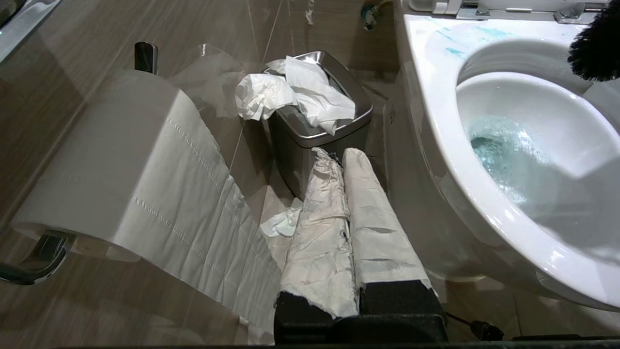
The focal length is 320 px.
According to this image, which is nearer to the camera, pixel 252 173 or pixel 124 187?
pixel 124 187

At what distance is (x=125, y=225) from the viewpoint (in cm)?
16.3

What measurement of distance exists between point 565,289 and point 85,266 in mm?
456

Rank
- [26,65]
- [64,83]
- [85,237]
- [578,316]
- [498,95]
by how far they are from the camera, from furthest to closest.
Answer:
[578,316]
[498,95]
[64,83]
[26,65]
[85,237]

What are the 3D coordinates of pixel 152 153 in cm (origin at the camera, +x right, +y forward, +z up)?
(-9.0, 18.2, 1.4)

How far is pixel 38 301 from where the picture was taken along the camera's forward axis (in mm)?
219

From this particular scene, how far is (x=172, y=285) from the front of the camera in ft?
1.292

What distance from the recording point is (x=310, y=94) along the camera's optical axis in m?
0.635

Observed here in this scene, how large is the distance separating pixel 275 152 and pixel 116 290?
466 mm

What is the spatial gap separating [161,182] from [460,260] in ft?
2.152

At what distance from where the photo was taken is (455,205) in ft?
1.309

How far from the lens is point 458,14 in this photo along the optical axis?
54.3 cm

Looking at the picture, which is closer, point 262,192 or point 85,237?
point 85,237

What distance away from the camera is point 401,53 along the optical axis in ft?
1.807

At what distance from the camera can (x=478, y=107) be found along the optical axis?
1.982 feet

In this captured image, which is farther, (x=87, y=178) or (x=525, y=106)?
(x=525, y=106)

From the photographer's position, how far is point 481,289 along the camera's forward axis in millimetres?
756

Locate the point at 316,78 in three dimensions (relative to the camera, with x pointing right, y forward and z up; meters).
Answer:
(0.014, 0.647, 0.204)

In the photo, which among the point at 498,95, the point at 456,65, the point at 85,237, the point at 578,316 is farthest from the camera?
the point at 578,316

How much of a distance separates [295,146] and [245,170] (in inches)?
5.06

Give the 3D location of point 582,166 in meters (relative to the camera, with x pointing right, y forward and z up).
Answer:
(0.456, 0.521, 0.018)

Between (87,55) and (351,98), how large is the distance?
46.8cm

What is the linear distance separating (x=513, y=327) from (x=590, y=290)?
1.592 ft
